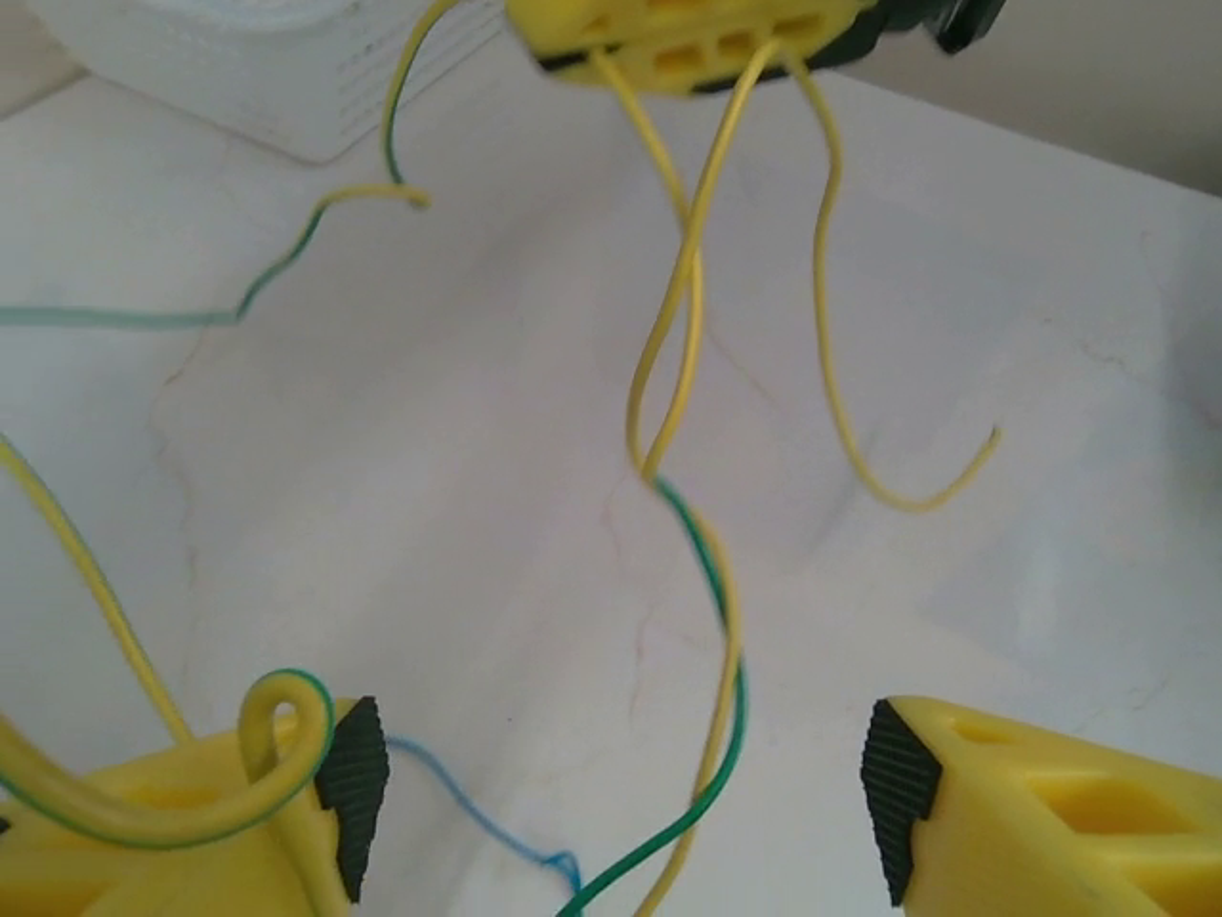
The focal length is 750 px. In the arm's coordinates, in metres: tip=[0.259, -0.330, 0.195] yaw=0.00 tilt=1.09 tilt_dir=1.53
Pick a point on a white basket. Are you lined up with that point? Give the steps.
White basket: at (302, 90)
Spot straight below the gripper: (587, 904)
Offset right in the image ≈ -0.154 m
Offset up in the image ≈ 0.349 m
Image right, in the arm's axes = (cos(yaw), sin(yaw)) = (cos(0.00), sin(0.00)) = (1.000, 0.000)
Image up, in the arm's axes = (-sin(yaw), cos(yaw)) = (0.000, 1.000)
Move = offset right × image right + offset up × image up = -0.154 × (1.000, 0.000) + 0.349 × (0.000, 1.000) = (-0.154, 0.349) m
Target = tip + move = (0.259, -0.330) + (-0.154, 0.349) = (0.105, 0.019) m
Distance to move = √((-0.154)² + 0.349²) = 0.381 m
Lined up (within 0.02 m)? 0.381 ≥ 0.02, so no
